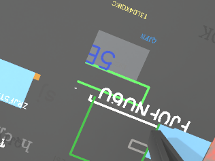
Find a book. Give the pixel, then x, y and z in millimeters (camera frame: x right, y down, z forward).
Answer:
(33, 58), at (-29, -9, 121)

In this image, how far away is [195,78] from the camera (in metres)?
0.133

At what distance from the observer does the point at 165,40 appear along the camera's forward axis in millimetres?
128

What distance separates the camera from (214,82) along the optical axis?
0.441 ft

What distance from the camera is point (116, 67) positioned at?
12.7 cm

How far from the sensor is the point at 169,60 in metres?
0.130

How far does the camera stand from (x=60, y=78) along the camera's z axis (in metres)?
0.125
